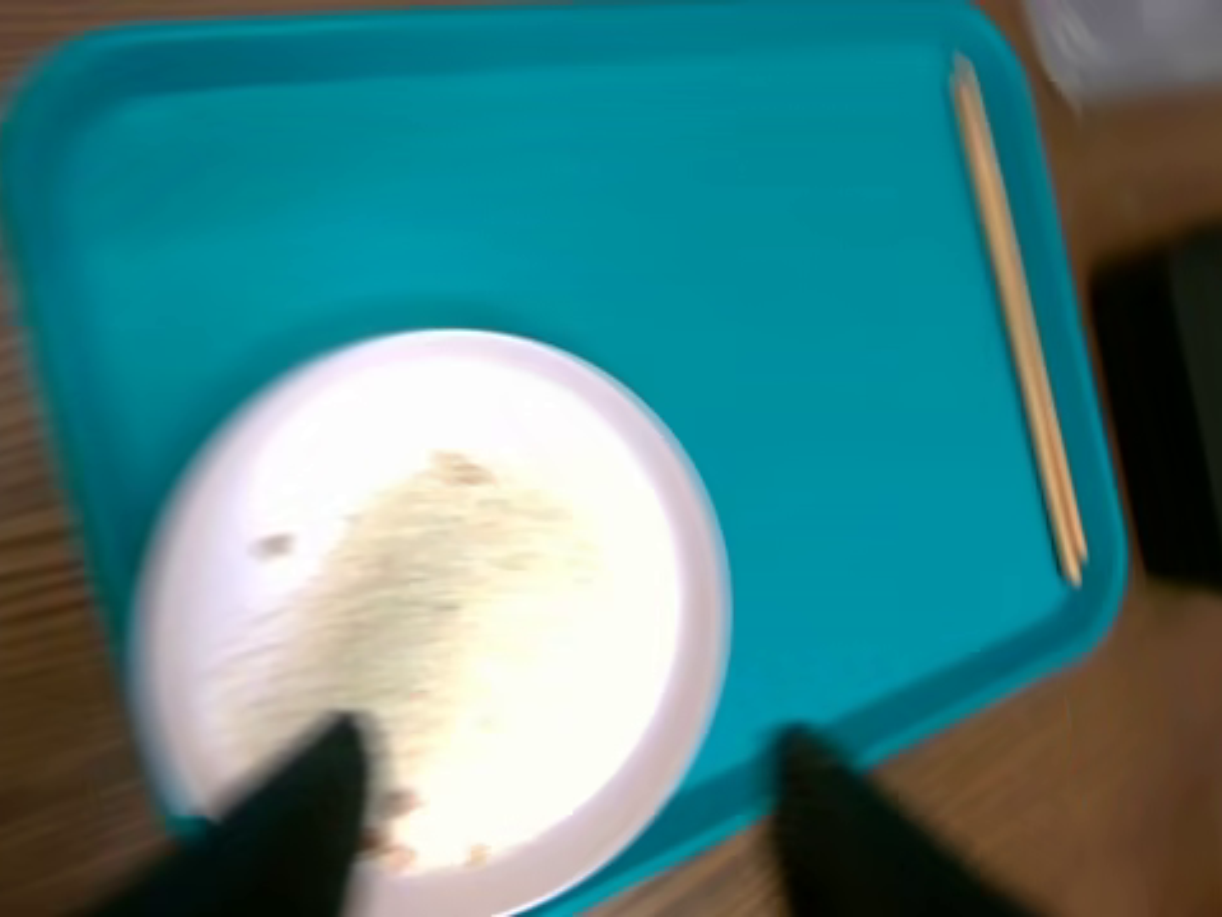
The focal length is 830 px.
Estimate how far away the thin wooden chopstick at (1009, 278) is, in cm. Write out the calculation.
Physical span: about 25.0 cm
Edges: (959, 57), (1078, 578)
Apparent span = sqrt((1078 - 959)^2 + (578 - 57)^2) = 534 px
Distance from the camera = focal length * physical span / apparent span = 830 * 25.0 / 534 = 38.9 cm
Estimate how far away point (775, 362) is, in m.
0.34
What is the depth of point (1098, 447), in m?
0.39
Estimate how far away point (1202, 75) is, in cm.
45.3
